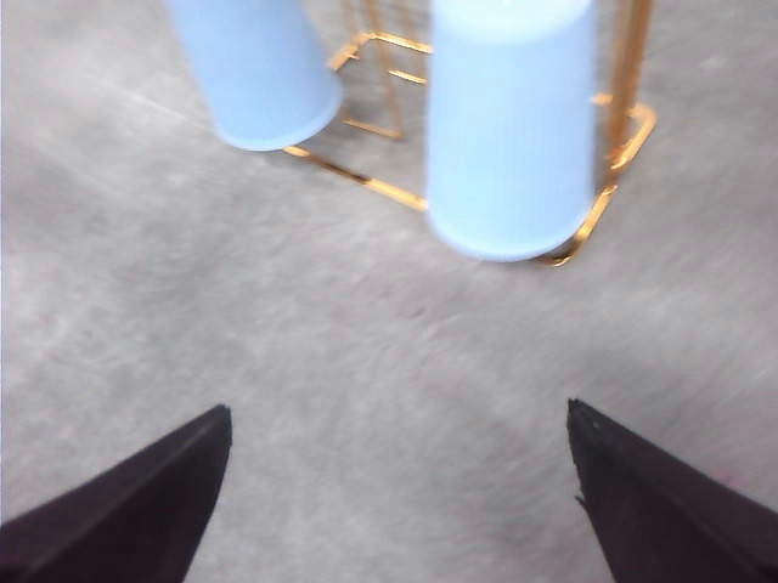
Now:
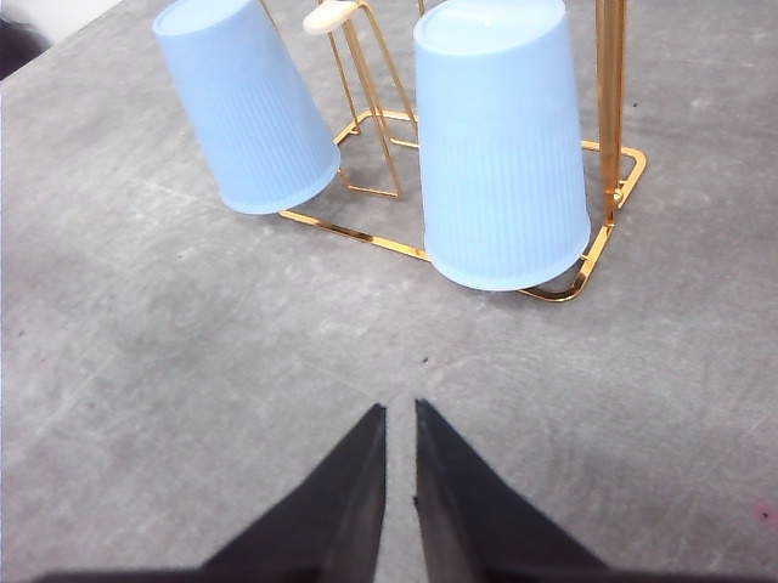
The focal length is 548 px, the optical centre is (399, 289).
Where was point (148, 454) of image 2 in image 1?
[148, 386]
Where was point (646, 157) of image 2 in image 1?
[653, 118]
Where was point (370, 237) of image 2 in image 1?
[369, 179]
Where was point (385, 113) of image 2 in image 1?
[389, 38]
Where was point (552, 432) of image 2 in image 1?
[538, 391]
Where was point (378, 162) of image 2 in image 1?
[379, 95]
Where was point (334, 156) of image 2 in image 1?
[335, 93]
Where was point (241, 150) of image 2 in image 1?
[241, 82]
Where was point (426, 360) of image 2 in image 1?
[420, 312]
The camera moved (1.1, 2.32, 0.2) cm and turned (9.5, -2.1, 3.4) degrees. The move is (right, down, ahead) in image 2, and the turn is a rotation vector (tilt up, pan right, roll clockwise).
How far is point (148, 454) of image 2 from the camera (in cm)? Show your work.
In image 1: (148, 386)
Lens distortion: small
Without the rotation = (148, 386) rotated by (-9.5, 2.1, -3.4) degrees = (170, 496)
Shift in y = 496 - 454 = 42 px
Pixels from centre = 496 - 289 = 207 px
Depth = (focal length · move down - pixels from centre · move ahead) / shift = (548 · 2.32 - 207 · 0.2) / 42 = (1271.36 - 41.4) / 42 = 1229.96 / 42 = 29.3 cm
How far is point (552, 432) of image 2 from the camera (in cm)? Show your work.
In image 1: (538, 391)
Lens distortion: small
Without the rotation = (538, 391) rotated by (-9.5, 2.1, -3.4) degrees = (575, 481)
Shift in y = 481 - 432 = 49 px
Pixels from centre = 481 - 289 = 192 px
Depth = (focal length · move down - pixels from centre · move ahead) / shift = (548 · 2.32 - 192 · 0.2) / 49 = (1271.36 - 38.4) / 49 = 1232.96 / 49 = 25.2 cm
